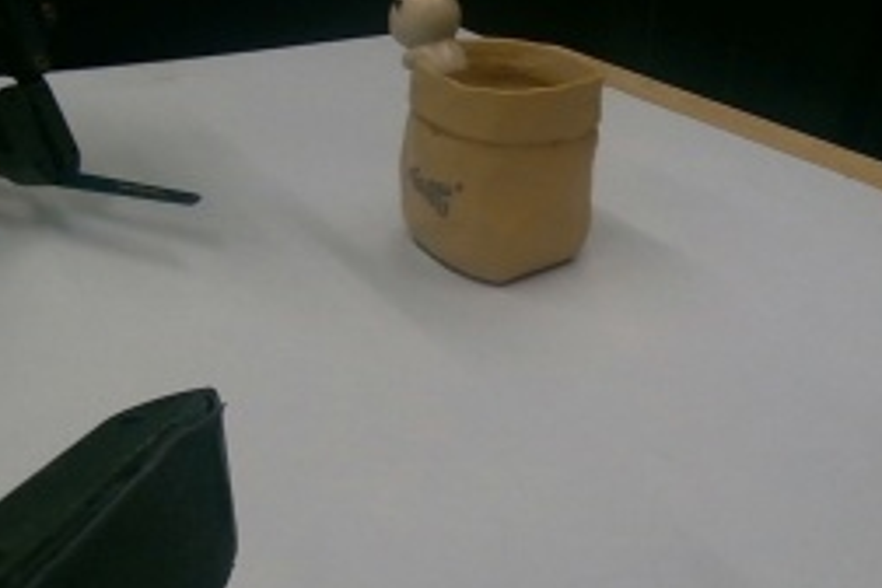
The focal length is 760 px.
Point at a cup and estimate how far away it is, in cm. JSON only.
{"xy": [502, 155], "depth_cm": 27.6}
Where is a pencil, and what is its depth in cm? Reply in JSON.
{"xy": [131, 190], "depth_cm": 33.2}
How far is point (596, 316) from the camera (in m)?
0.294
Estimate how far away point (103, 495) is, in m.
0.067
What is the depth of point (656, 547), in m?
0.201
